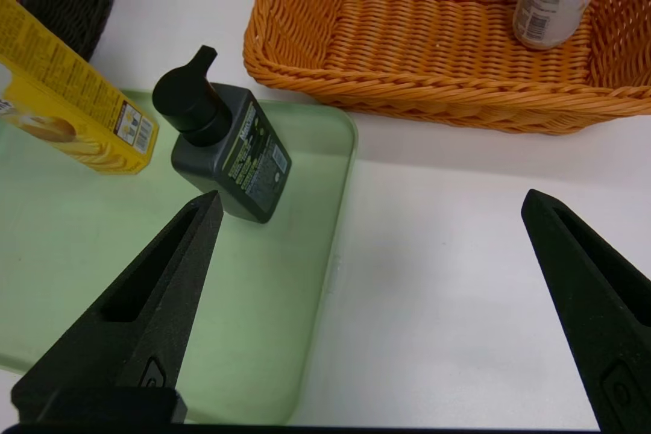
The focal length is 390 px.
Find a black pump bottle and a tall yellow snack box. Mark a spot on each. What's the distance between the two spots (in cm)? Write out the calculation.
Black pump bottle: pixel (231, 157), depth ≈ 24.5 cm
Tall yellow snack box: pixel (50, 97), depth ≈ 26.5 cm
Gap across the image ≈ 13.7 cm
Depth gap = 26.5 - 24.5 = 2.0 cm
Total distance = √(gap across the image² + depth gap²) = √(13.7² + 2.0²) = 13.8 cm
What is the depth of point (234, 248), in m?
0.326
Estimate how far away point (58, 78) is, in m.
0.269
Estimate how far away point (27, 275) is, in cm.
34.7
